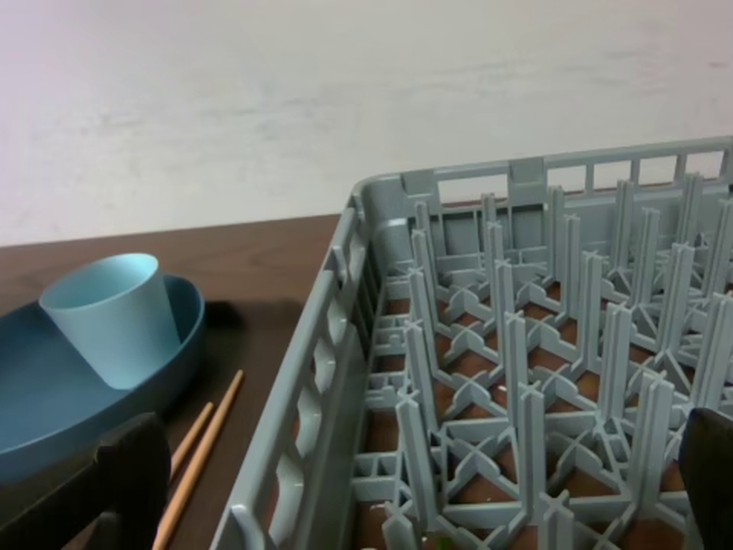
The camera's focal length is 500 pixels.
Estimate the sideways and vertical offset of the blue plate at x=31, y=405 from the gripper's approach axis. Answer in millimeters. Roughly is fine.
Move 303 mm left and 175 mm down.
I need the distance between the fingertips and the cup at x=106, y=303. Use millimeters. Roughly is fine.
That's about 314 mm.
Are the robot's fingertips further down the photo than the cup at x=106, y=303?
Yes.
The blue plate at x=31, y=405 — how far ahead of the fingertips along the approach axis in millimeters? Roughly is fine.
223 mm along the approach axis.
